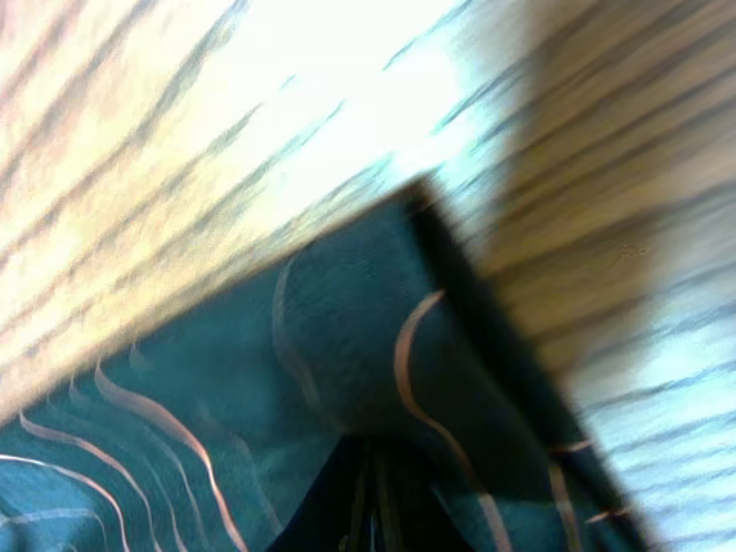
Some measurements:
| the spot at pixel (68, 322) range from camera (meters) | 0.107 |
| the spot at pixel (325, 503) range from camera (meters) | 0.064 |
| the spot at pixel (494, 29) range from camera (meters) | 0.065 |
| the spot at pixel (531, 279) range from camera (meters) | 0.077 |
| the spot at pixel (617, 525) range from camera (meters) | 0.089 |
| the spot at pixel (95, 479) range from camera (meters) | 0.127 |
